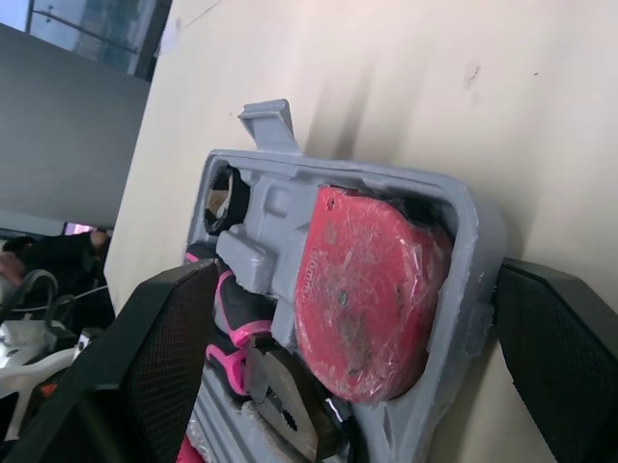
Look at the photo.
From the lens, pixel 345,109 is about 6 inches away.
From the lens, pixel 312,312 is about 5 inches away.
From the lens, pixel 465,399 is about 4 inches away.
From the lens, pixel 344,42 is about 7 inches away.
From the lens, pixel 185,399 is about 3 inches away.
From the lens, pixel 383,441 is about 4 inches away.
